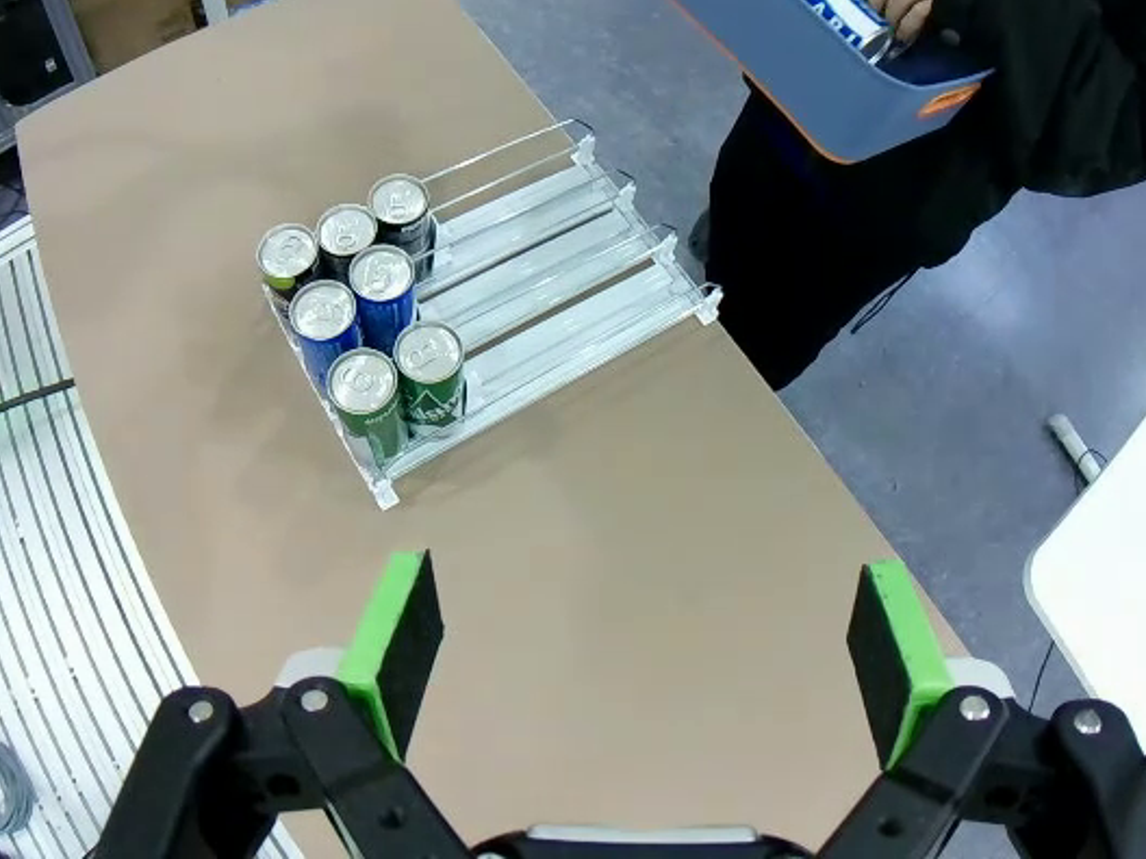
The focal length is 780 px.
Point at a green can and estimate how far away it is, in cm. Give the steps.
Position in the image: (428, 350)
Opposite edges: (400, 379), (463, 379)
Span in pixels = 463 - 400 = 63 px
True span ≈ 4.7 cm
Distance from the camera = focal length · true span / span in pixels = 780 · 4.7 / 63 = 58.2 cm
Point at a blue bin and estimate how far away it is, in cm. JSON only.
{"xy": [858, 109], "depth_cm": 56.0}
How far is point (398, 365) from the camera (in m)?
0.556
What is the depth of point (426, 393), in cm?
57.3
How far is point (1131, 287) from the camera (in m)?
2.259
